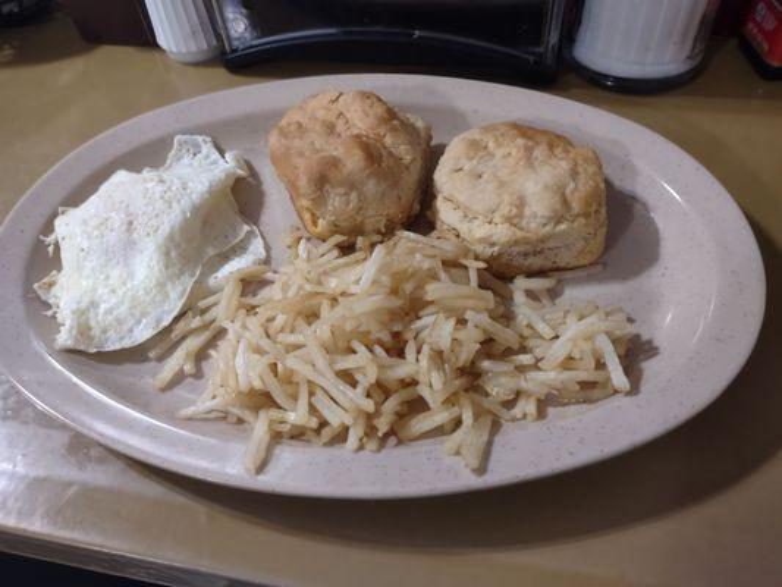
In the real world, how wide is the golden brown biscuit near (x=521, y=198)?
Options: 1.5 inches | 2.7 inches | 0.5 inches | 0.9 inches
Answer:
2.7 inches
